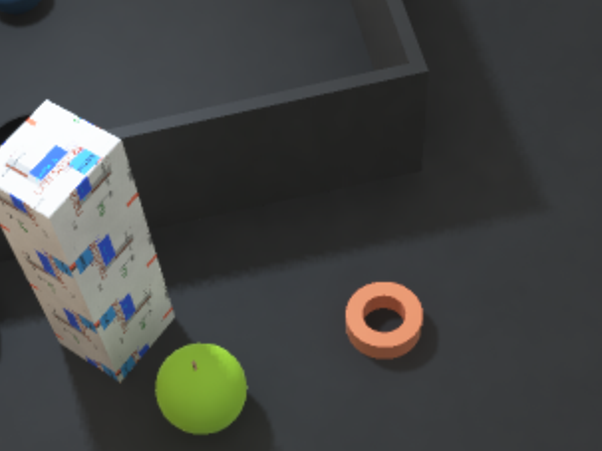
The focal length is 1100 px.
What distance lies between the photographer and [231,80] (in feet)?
3.25

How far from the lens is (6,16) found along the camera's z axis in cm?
105.5

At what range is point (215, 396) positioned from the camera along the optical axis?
0.76 meters

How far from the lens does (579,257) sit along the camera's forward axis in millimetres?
870

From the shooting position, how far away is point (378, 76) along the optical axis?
2.711 feet

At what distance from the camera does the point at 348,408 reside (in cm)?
80.7

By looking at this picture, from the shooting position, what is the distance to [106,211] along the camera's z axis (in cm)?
69.8

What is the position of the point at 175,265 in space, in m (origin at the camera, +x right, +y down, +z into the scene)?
(-0.101, 0.032, 0.886)

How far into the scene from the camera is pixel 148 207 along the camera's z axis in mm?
883

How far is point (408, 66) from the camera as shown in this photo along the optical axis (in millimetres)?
830
